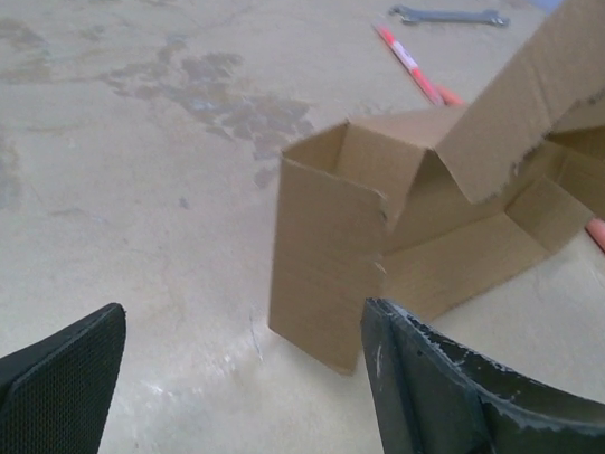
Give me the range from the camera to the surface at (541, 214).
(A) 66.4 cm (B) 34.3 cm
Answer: B
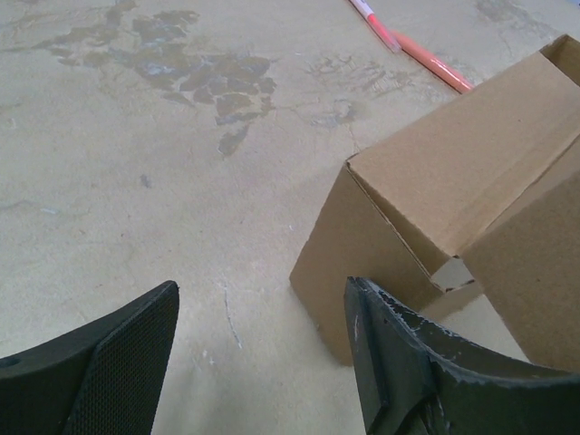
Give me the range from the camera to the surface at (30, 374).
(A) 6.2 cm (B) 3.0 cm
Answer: A
